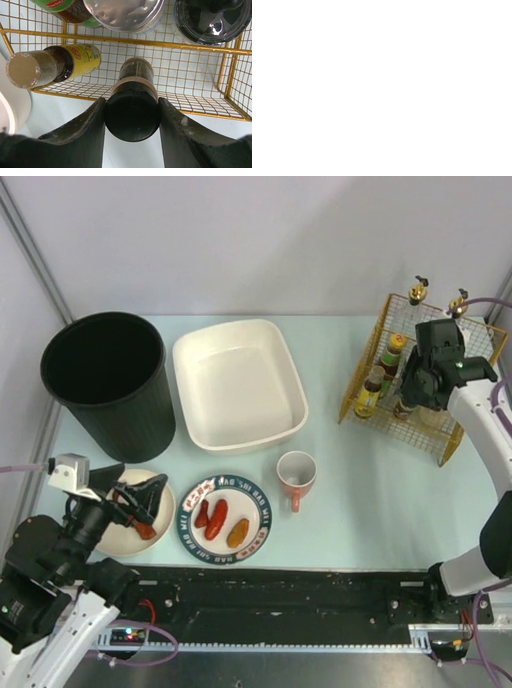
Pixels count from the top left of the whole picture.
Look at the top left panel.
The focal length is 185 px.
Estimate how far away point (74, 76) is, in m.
0.199
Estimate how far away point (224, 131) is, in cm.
31.9
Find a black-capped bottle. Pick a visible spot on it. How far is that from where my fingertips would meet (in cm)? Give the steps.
Where the fingertips would meet: at (132, 101), depth ≈ 14.9 cm
Black-capped bottle: at (132, 106), depth ≈ 12.6 cm
Forward = object depth - fingertip depth = 12.6 - 14.9 = -2.3 cm
Right of the fingertips ≈ 0.0 cm
Down from the fingertips ≈ 0.0 cm
Total distance = √(forward² + right² + down²) = √((-2.3)² + 0.0² + 0.0²) = 2.3 cm
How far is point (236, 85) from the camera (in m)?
0.286
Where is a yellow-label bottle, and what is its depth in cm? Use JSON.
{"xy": [57, 64], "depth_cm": 15.8}
